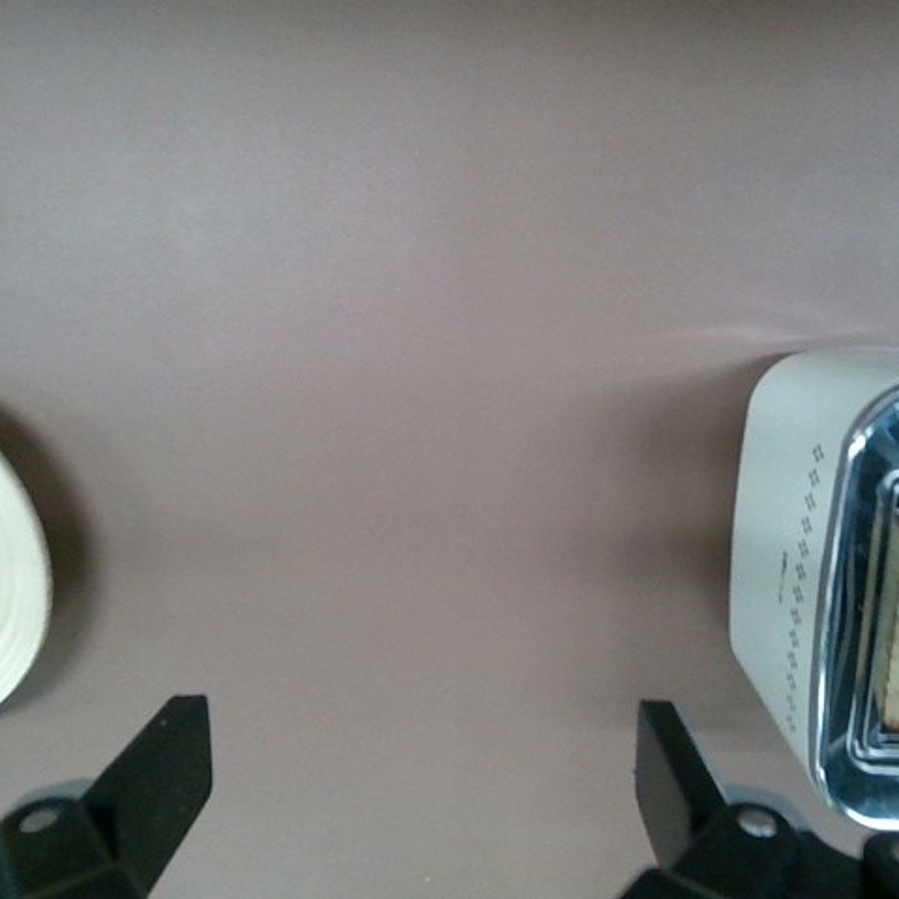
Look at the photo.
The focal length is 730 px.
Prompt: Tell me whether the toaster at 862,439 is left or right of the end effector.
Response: Right.

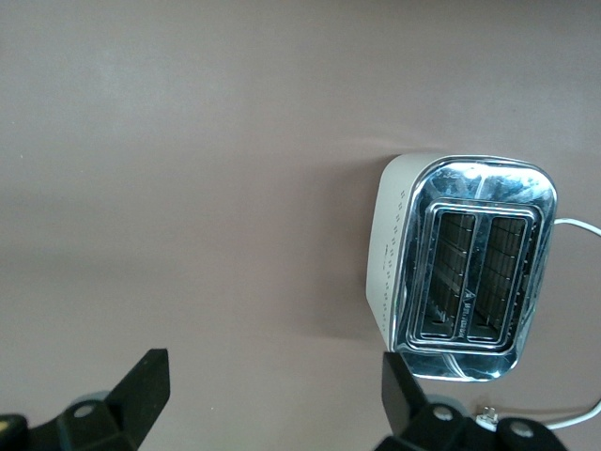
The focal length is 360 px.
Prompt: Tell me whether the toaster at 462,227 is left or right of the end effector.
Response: Right.

